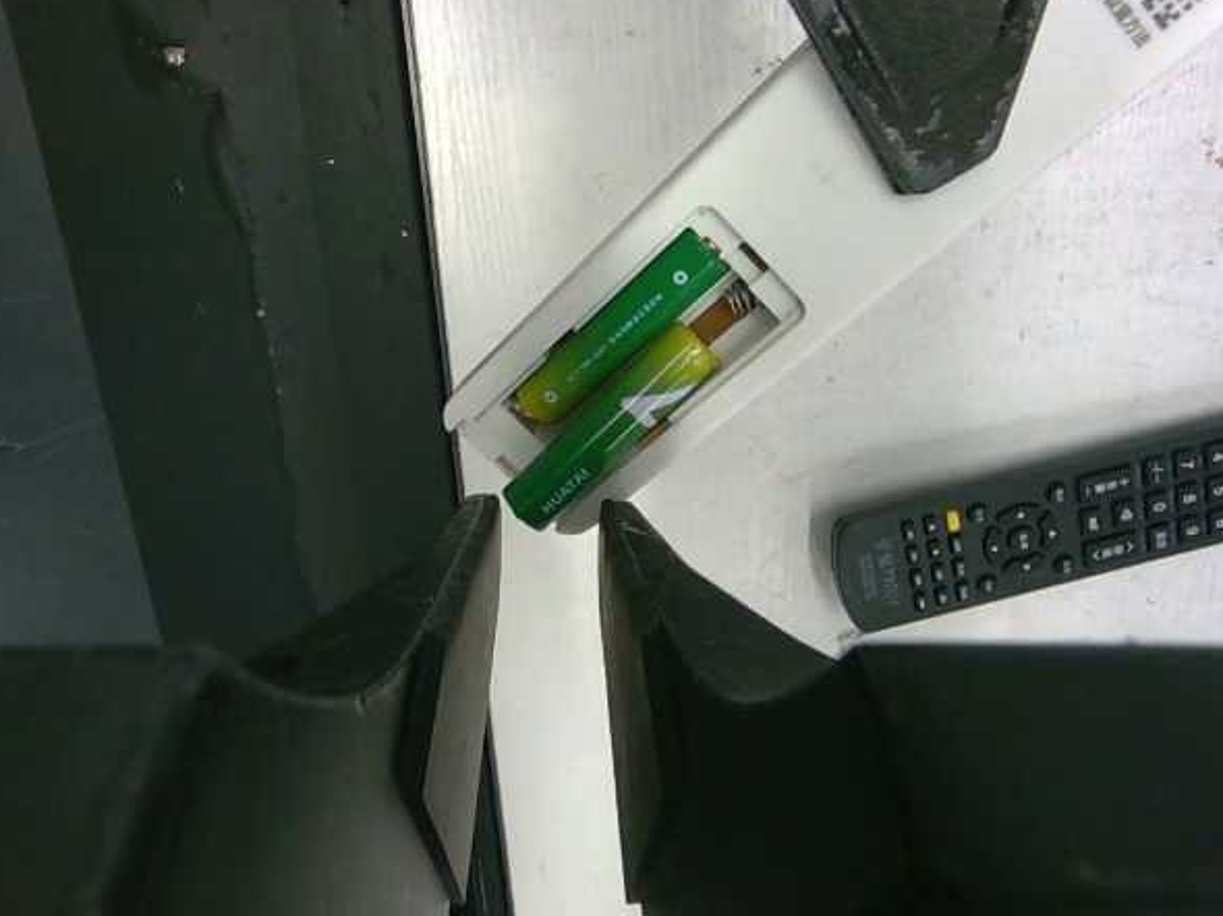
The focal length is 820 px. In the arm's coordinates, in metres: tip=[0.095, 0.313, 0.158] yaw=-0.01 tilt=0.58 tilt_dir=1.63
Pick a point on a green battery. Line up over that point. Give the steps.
Green battery: pixel (687, 268)
Spot straight below the gripper: (545, 518)
Error right in the picture ≈ 0.022 m
Error up in the picture ≈ 0.046 m
Picture right, in the arm's axes = (cos(yaw), sin(yaw)) = (cos(-0.01), sin(-0.01)) = (1.000, -0.010)
Picture up, in the arm's axes = (-sin(yaw), cos(yaw)) = (0.010, 1.000)
Move = error right * picture right + error up * picture up = 0.022 * (1.000, -0.010) + 0.046 * (0.010, 1.000) = (0.022, 0.046) m
Goal = tip + move = (0.095, 0.313) + (0.022, 0.046) = (0.117, 0.359) m
Length of the move = sqrt(0.022^2 + 0.046^2) = 0.051 m
Lined up already (within 0.02 m)? 0.051 >= 0.02, so no
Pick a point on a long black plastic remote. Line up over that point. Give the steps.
Long black plastic remote: pixel (983, 541)
Spot straight below the gripper: (545, 518)
Error right in the picture ≈ 0.149 m
Error up in the picture ≈ -0.065 m
Picture right, in the arm's axes = (cos(yaw), sin(yaw)) = (cos(-0.01), sin(-0.01)) = (1.000, -0.010)
Picture up, in the arm's axes = (-sin(yaw), cos(yaw)) = (0.010, 1.000)
Move = error right * picture right + error up * picture up = 0.149 * (1.000, -0.010) + (-0.065) * (0.010, 1.000) = (0.148, -0.066) m
Goal = tip + move = (0.095, 0.313) + (0.148, -0.066) = (0.243, 0.247) m
Length of the move = sqrt(0.148^2 + (-0.066)^2) = 0.162 m
Lined up already (within 0.02 m)? 0.162 >= 0.02, so no
